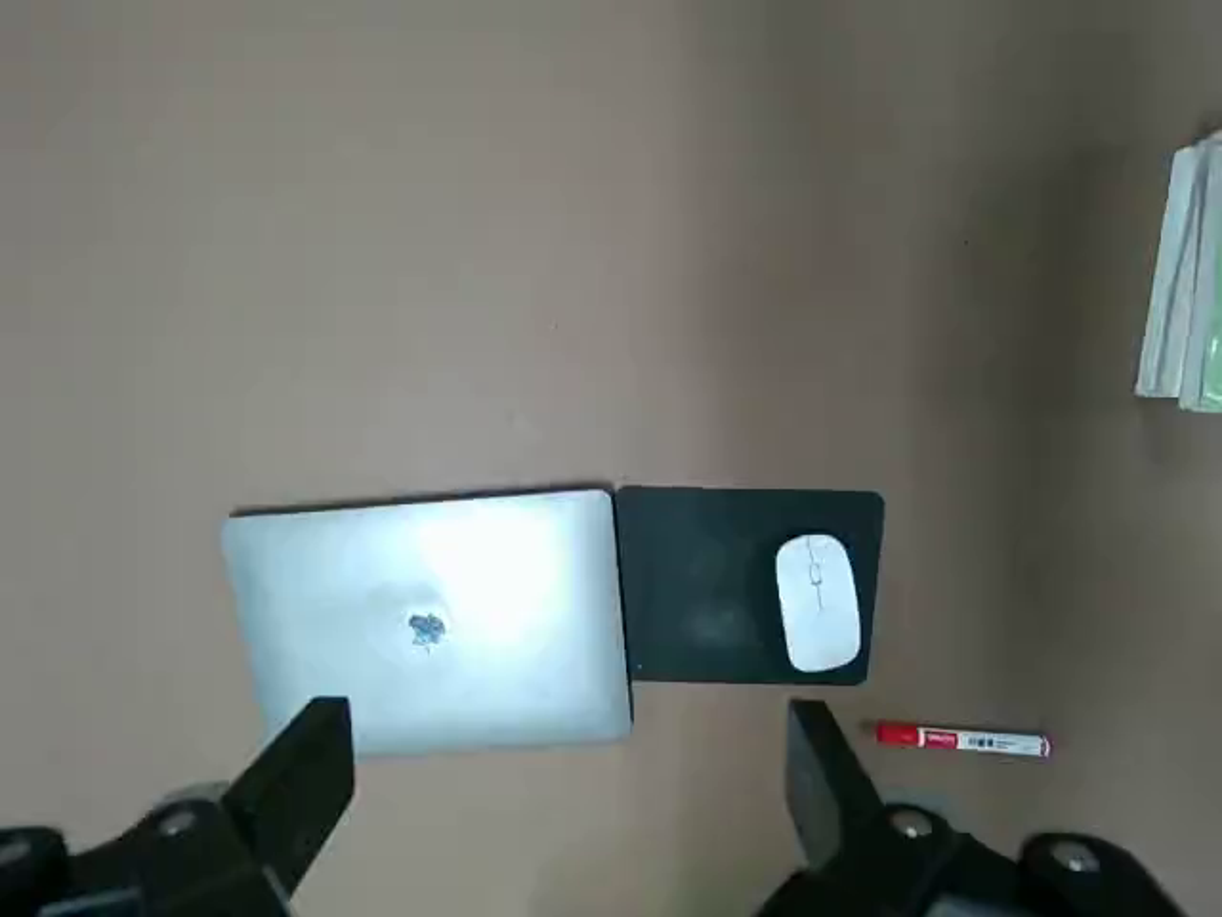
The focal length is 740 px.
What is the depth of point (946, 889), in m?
0.086
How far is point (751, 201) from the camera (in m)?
0.527
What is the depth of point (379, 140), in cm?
52.2
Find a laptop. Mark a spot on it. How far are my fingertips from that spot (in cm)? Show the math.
Where the fingertips would meet: at (575, 709), depth ≈ 15.6 cm
Laptop: at (464, 619), depth ≈ 58.9 cm
Forward = object depth - fingertip depth = 58.9 - 15.6 = 43.3 cm
Right of the fingertips ≈ -11.0 cm
Down from the fingertips ≈ 6.9 cm
Straight-line distance = sqrt(forward^2 + right^2 + down^2) = sqrt(43.3^2 + (-11.0)^2 + 6.9^2) = 45.2 cm
